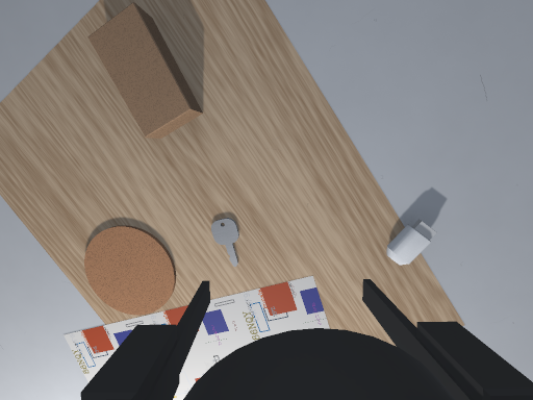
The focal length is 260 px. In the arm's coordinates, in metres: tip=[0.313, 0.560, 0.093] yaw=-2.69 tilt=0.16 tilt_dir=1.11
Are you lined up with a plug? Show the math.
Plug: at (410, 243)
Where the gripper would land: (291, 229)
Gap right in the image ≈ 0.098 m
Gap up in the image ≈ -0.004 m
Image right, in the arm's axes = (cos(yaw), sin(yaw)) = (cos(-2.69), sin(-2.69)) = (-0.900, -0.436)
Image up, in the arm's axes = (-sin(yaw), cos(yaw)) = (0.436, -0.900)
Move = gap right · image right + gap up · image up = 0.098 · (-0.900, -0.436) + (-0.004) · (0.436, -0.900) = (-0.090, -0.039) m
New position = tip + move = (0.313, 0.560) + (-0.090, -0.039) = (0.223, 0.521) m
Distance to move = √((-0.090)² + (-0.039)²) = 0.098 m
Lined up (within 0.02 m)? 0.098 ≥ 0.02, so no
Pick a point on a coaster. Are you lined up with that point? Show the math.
Coaster: at (130, 270)
Where the gripper would land: (291, 229)
Gap right in the image ≈ -0.164 m
Gap up in the image ≈ -0.048 m
Image right, in the arm's axes = (cos(yaw), sin(yaw)) = (cos(-2.69), sin(-2.69)) = (-0.900, -0.436)
Image up, in the arm's axes = (-sin(yaw), cos(yaw)) = (0.436, -0.900)
Move = gap right · image right + gap up · image up = -0.164 · (-0.900, -0.436) + (-0.048) · (0.436, -0.900) = (0.127, 0.115) m
New position = tip + move = (0.313, 0.560) + (0.127, 0.115) = (0.440, 0.675) m
Distance to move = √(0.127² + 0.115²) = 0.171 m
Lined up (within 0.02 m)? 0.171 ≥ 0.02, so no
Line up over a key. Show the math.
Key: at (226, 235)
Where the gripper would land: (291, 229)
Gap right in the image ≈ -0.062 m
Gap up in the image ≈ -0.008 m
Image right, in the arm's axes = (cos(yaw), sin(yaw)) = (cos(-2.69), sin(-2.69)) = (-0.900, -0.436)
Image up, in the arm's axes = (-sin(yaw), cos(yaw)) = (0.436, -0.900)
Move = gap right · image right + gap up · image up = -0.062 · (-0.900, -0.436) + (-0.008) · (0.436, -0.900) = (0.052, 0.034) m
New position = tip + move = (0.313, 0.560) + (0.052, 0.034) = (0.365, 0.594) m
Distance to move = √(0.052² + 0.034²) = 0.062 m
Already lined up (within 0.02 m)? 0.062 ≥ 0.02, so no
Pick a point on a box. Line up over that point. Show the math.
Box: at (145, 72)
Where the gripper would land: (291, 229)
Gap right in the image ≈ -0.113 m
Gap up in the image ≈ 0.131 m
Image right, in the arm's axes = (cos(yaw), sin(yaw)) = (cos(-2.69), sin(-2.69)) = (-0.900, -0.436)
Image up, in the arm's axes = (-sin(yaw), cos(yaw)) = (0.436, -0.900)
Move = gap right · image right + gap up · image up = -0.113 · (-0.900, -0.436) + 0.131 · (0.436, -0.900) = (0.159, -0.069) m
New position = tip + move = (0.313, 0.560) + (0.159, -0.069) = (0.472, 0.491) m
Distance to move = √(0.159² + (-0.069)²) = 0.173 m
Already lined up (within 0.02 m)? 0.173 ≥ 0.02, so no
